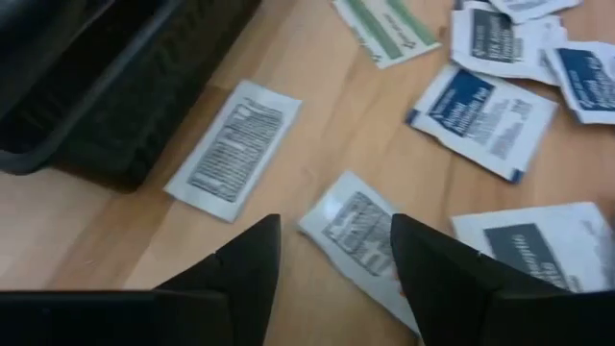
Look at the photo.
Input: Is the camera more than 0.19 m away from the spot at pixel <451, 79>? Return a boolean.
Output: false
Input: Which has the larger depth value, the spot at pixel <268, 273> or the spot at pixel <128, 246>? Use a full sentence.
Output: From the camera's viewpoint, the farther of the spot at pixel <268, 273> and the spot at pixel <128, 246> is the spot at pixel <128, 246>.
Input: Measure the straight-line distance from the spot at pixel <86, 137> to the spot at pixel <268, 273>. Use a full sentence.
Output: Measured in 3D, the distance from the spot at pixel <86, 137> to the spot at pixel <268, 273> is 0.060 m.
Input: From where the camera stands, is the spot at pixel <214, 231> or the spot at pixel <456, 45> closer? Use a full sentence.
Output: The spot at pixel <214, 231> and the spot at pixel <456, 45> differ in depth, and the closer of them is the spot at pixel <214, 231>.
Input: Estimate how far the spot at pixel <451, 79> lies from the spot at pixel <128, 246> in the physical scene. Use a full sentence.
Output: The spot at pixel <128, 246> and the spot at pixel <451, 79> are 0.155 m apart.
